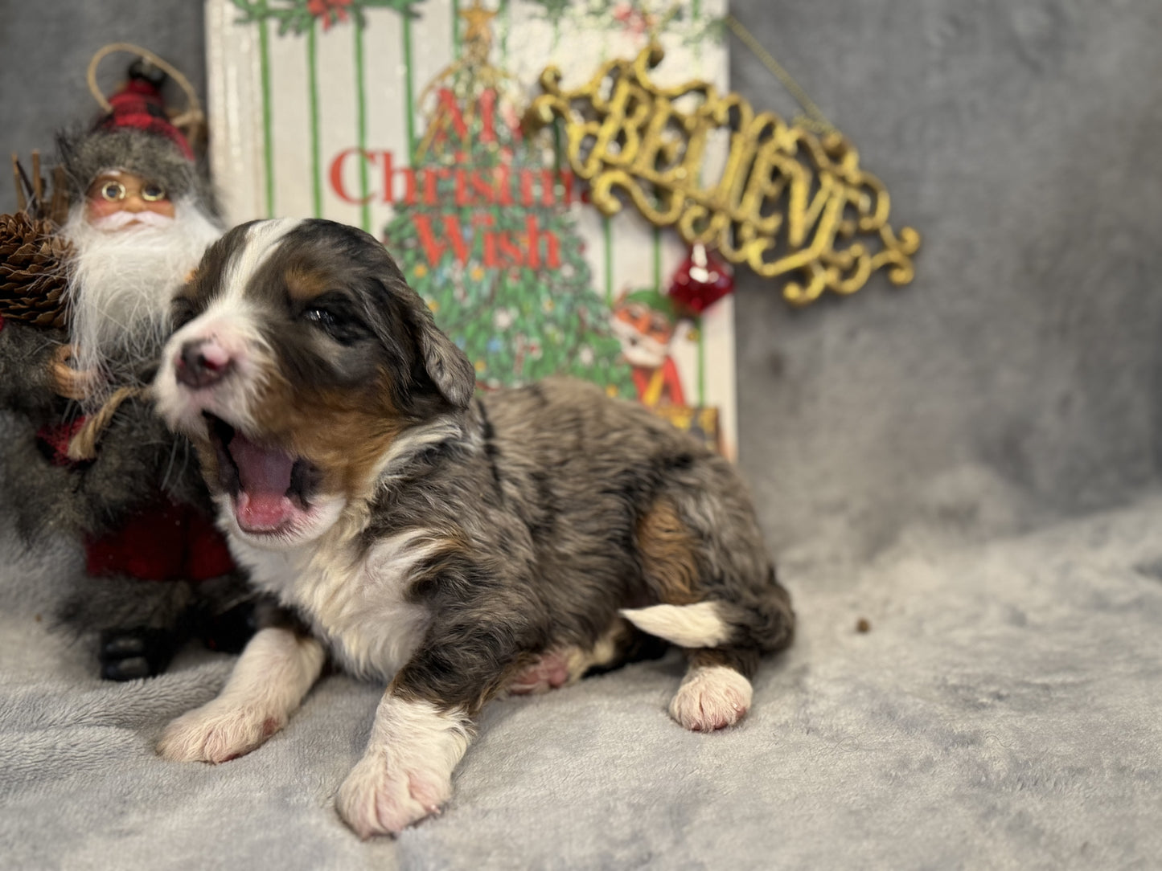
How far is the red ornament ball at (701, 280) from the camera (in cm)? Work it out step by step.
Edge pixels: (677, 309), (728, 263)
True size ~ 2.8 cm
Size in the image = sqrt((728 - 677)**2 + (309 - 263)**2) = 69 px
Focal length ~ 950 px
Depth = focal length * true size / size in the image = 950 * 2.8 / 69 = 38.6 cm
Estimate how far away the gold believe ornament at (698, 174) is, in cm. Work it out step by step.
Edge pixels: (538, 79), (911, 258)
True size ~ 17.5 cm
Size in the image = sqrt((911 - 538)**2 + (258 - 79)**2) = 414 px
Depth = focal length * true size / size in the image = 950 * 17.5 / 414 = 40.2 cm
